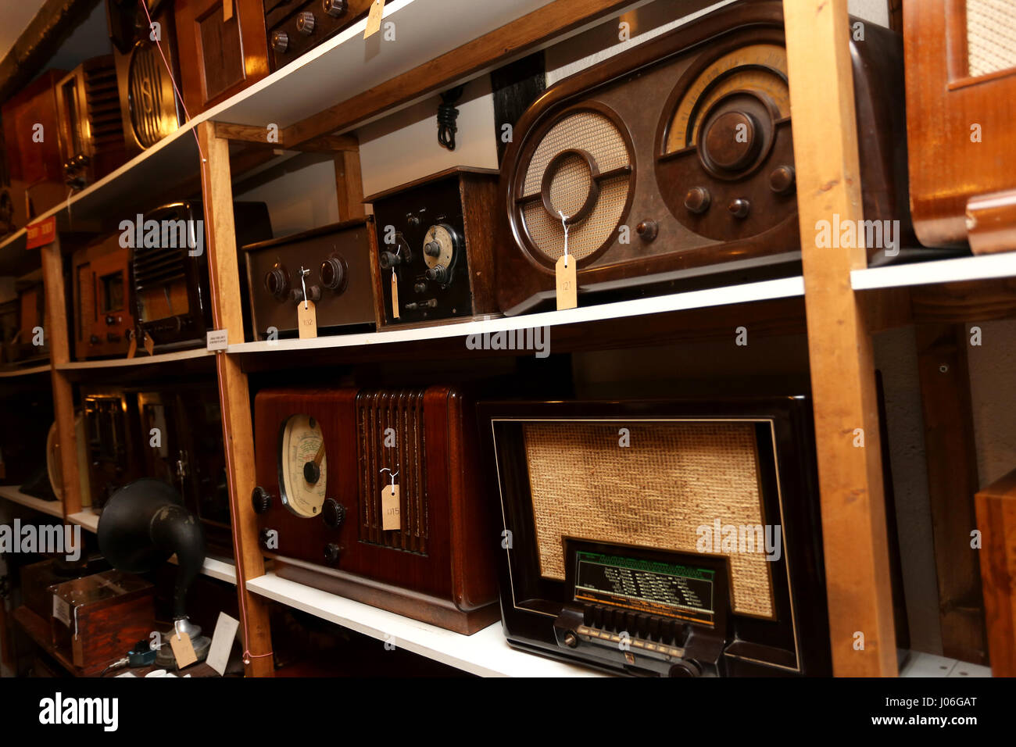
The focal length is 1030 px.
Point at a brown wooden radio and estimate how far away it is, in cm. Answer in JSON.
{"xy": [355, 508], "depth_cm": 172.9}
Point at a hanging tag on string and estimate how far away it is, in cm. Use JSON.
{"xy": [566, 274], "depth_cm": 137.4}
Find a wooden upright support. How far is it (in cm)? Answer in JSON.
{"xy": [234, 391], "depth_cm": 198.6}
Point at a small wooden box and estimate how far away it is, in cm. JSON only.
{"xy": [101, 617], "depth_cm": 230.3}
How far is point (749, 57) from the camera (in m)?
1.207
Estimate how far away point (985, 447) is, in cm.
135.7
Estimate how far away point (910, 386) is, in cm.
141.0
